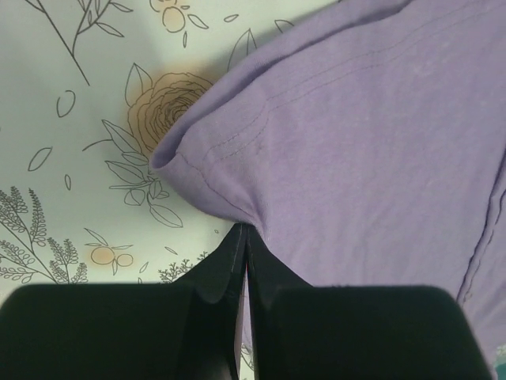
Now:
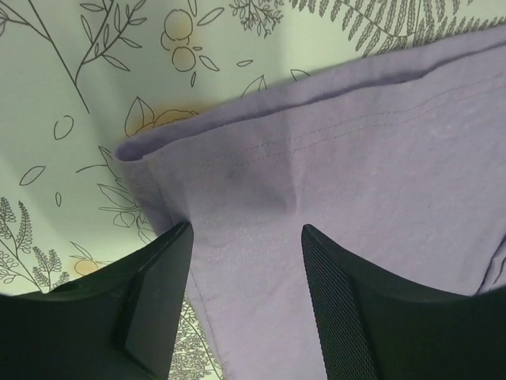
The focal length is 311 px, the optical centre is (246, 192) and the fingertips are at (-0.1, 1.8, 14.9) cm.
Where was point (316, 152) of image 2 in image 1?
[311, 101]
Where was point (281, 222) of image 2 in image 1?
[288, 181]
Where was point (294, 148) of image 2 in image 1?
[290, 99]
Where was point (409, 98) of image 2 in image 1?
[389, 35]
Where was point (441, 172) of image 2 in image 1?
[429, 111]
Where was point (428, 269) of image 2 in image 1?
[433, 217]
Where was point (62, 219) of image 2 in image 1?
[73, 204]
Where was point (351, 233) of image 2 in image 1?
[355, 186]
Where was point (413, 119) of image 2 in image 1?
[396, 58]
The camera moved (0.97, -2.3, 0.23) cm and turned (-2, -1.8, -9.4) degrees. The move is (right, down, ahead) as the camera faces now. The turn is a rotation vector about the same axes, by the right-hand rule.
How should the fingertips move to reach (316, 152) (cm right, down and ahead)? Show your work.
Match in image 1: (311, 101)
Lens distortion: small
With the camera's turn undone = (311, 101) rotated by (2, 1.8, 9.4) degrees = (337, 101)
Shift in y = 101 − 152 = -51 px
Pixels from centre = 101 − 192 = -91 px
Depth = (focal length × move down − pixels from centre × move ahead) / shift = (311 × (-2.3) − (-91) × 0.23) / (-51) = (-715.3 − (-20.93)) / (-51) = -694.37 / (-51) = 13.6 cm
Right of the camera = (x − centre x) × depth / focal length = (316 − 246) × 13.6 / 311 = 3.1 cm
Down from the camera = (y − centre y) × depth / focal length = (152 − 192) × 13.6 / 311 = -1.7 cm
From the fingertips = (right, down, depth) − fingertips = (3.1, -1.7, 13.6) − (-0.1, 1.8, 14.9) = (3.2, -3.5, -1.3) cm
Between the fingers? no
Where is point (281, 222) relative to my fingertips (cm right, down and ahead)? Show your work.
Match in image 1: (288, 181)
Lens distortion: small
With the camera's turn undone = (288, 181) rotated by (2, 1.8, 9.4) degrees = (300, 178)
Shift in y = 178 − 222 = -44 px
Pixels from centre = 178 − 192 = -14 px
Depth = (focal length × move down − pixels from centre × move ahead) / shift = (311 × (-2.3) − (-14) × 0.23) / (-44) = (-715.3 − (-3.22)) / (-44) = -712.08 / (-44) = 16.2 cm
Right of the camera = (x − centre x) × depth / focal length = (281 − 246) × 16.2 / 311 = 1.8 cm
Down from the camera = (y − centre y) × depth / focal length = (222 − 192) × 16.2 / 311 = 1.6 cm
From the fingertips = (right, down, depth) − fingertips = (1.8, 1.6, 16.2) − (-0.1, 1.8, 14.9) = (1.9, -0.2, 1.3) cm
Between the fingers? maybe
